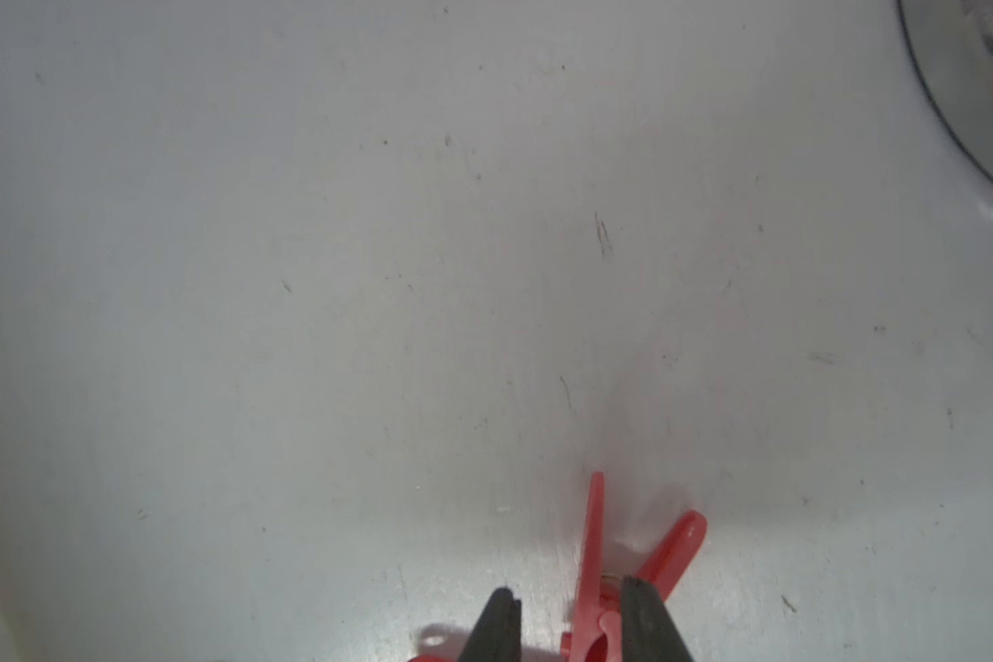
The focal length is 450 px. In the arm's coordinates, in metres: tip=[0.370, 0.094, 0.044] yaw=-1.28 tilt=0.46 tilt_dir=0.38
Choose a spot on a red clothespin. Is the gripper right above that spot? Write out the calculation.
Red clothespin: at (593, 644)
Spot straight below the gripper: (543, 534)
Offset right in the image ≈ 0.013 m
Offset up in the image ≈ -0.023 m
Image right, in the arm's axes = (cos(yaw), sin(yaw)) = (cos(-1.28), sin(-1.28)) = (0.287, -0.958)
Image up, in the arm's axes = (-sin(yaw), cos(yaw)) = (0.958, 0.287)
Move = offset right * image right + offset up * image up = 0.013 * (0.287, -0.958) + (-0.023) * (0.958, 0.287) = (-0.018, -0.019) m
Target = tip + move = (0.370, 0.094) + (-0.018, -0.019) = (0.352, 0.075) m
Distance to move = sqrt((-0.018)^2 + (-0.019)^2) = 0.026 m
Lined up (within 0.02 m)? 0.026 >= 0.02, so no
